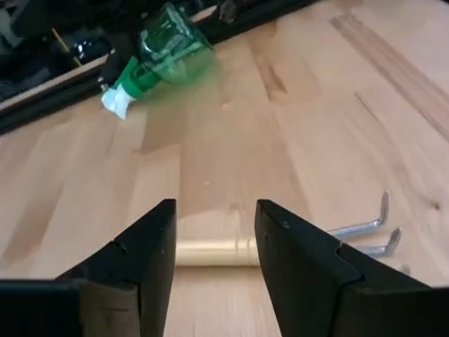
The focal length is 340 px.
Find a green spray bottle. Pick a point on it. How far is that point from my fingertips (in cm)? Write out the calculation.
Where the fingertips would meet: at (215, 214), depth ≈ 11.0 cm
Green spray bottle: at (176, 56), depth ≈ 41.2 cm
Forward = object depth - fingertip depth = 41.2 - 11.0 = 30.2 cm
Right of the fingertips ≈ -1.8 cm
Down from the fingertips ≈ -13.8 cm
Straight-line distance = sqrt(forward^2 + right^2 + down^2) = sqrt(30.2^2 + (-1.8)^2 + (-13.8)^2) = 33.3 cm
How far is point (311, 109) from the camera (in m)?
0.30
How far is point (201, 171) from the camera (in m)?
0.30
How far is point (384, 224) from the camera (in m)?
0.20
